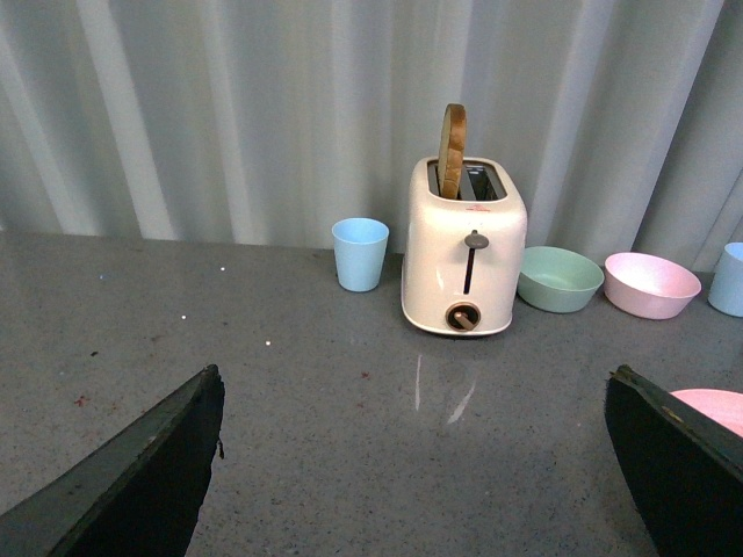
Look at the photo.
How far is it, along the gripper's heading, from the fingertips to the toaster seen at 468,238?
35.0 cm.
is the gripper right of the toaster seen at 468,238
No.
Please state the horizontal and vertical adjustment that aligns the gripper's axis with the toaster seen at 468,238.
Right by 9.0 cm, then down by 12.3 cm.
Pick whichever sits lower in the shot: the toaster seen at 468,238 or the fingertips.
The fingertips.
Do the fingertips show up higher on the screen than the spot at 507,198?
No.
